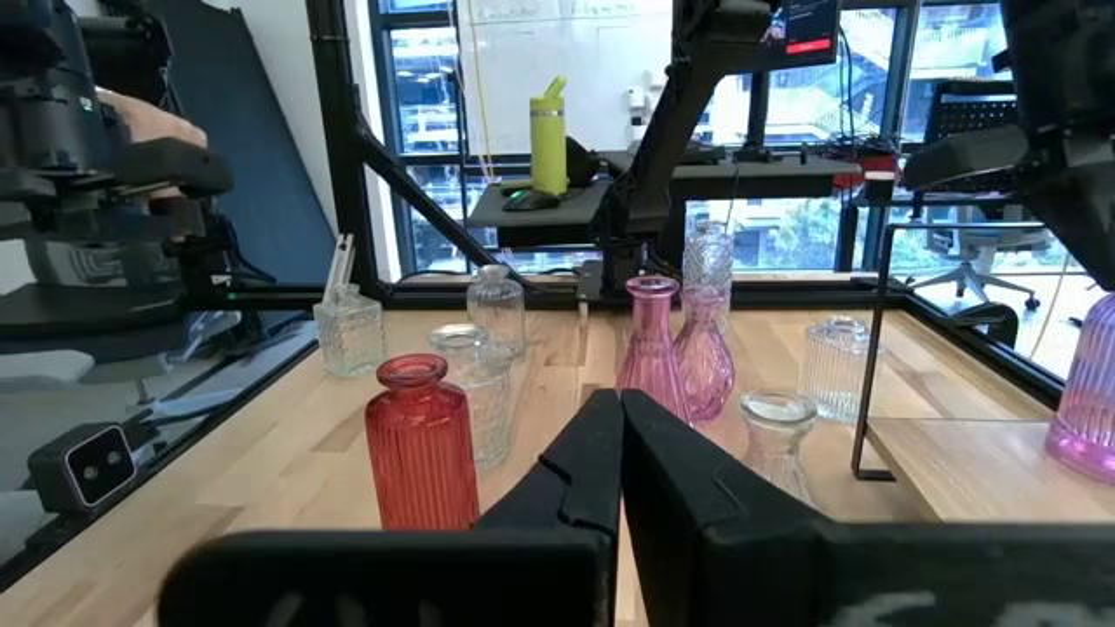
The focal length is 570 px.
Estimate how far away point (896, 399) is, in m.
0.508
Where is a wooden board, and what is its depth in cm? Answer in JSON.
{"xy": [276, 471], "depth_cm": 43.0}
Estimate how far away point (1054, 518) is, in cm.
29.2
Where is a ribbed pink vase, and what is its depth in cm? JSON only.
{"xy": [648, 373], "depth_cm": 38.4}
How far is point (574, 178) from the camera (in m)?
1.284
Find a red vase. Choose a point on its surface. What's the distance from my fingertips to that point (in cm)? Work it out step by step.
Where the fingertips would meet: pixel (625, 411), depth ≈ 10.9 cm
Red vase: pixel (415, 417), depth ≈ 27.4 cm
Forward = object depth − fingertip depth = 27.4 − 10.9 = 16.5 cm
Right of the fingertips ≈ -8.6 cm
Down from the fingertips ≈ 3.1 cm
Straight-line distance = √(forward² + right² + down²) = √(16.5² + (-8.6)² + 3.1²) = 18.9 cm
